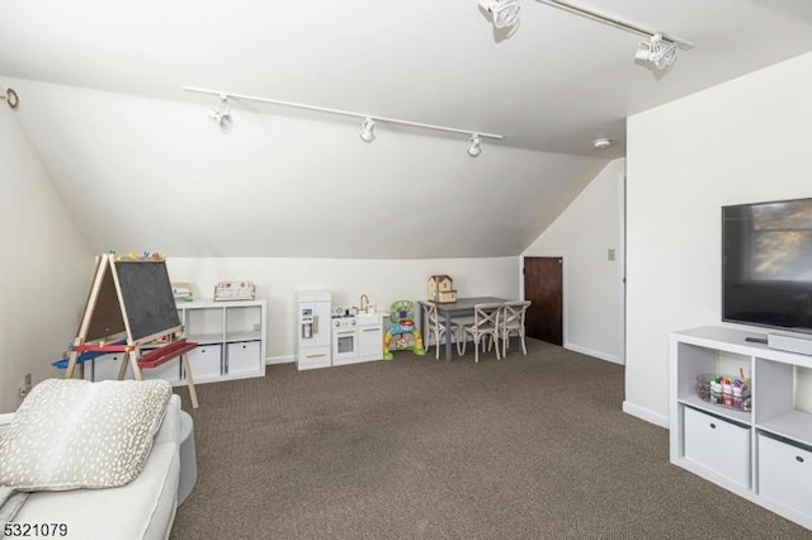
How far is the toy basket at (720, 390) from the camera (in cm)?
229.7
